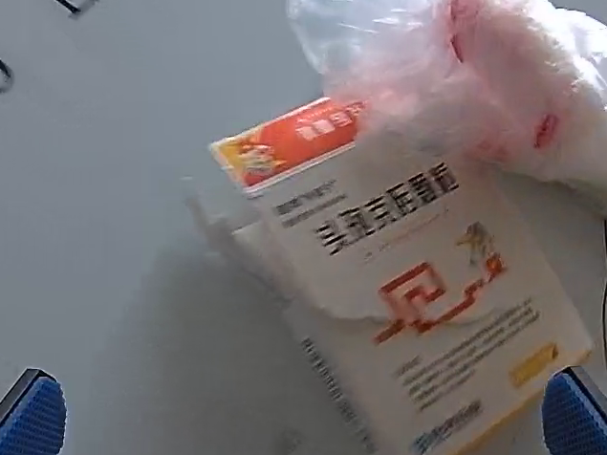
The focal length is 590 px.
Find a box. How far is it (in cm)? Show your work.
Location: (433, 316)
Endpoints: (301, 108), (501, 424)
Span in pixels = √((501 - 301)² + (424 - 108)²) = 374 px
Actual span ≈ 9.7 cm
Distance = focal length · actual span / span in pixels = 590 · 9.7 / 374 = 15.3 cm
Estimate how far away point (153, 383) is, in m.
0.151
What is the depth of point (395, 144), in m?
0.147
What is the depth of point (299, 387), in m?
0.157
